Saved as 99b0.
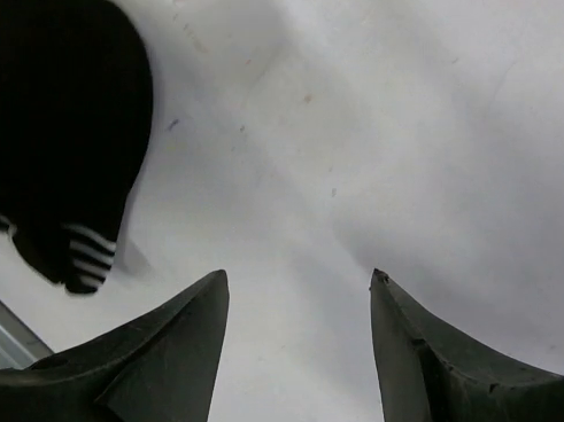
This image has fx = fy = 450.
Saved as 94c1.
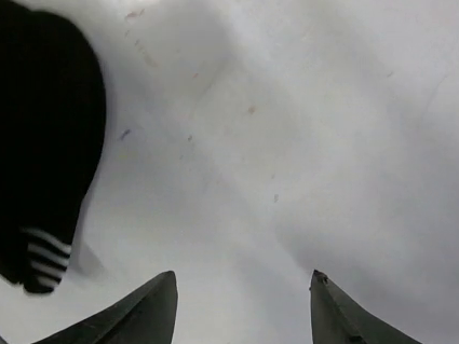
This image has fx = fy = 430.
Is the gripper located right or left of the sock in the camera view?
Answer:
Right
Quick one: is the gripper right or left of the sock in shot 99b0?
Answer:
Right
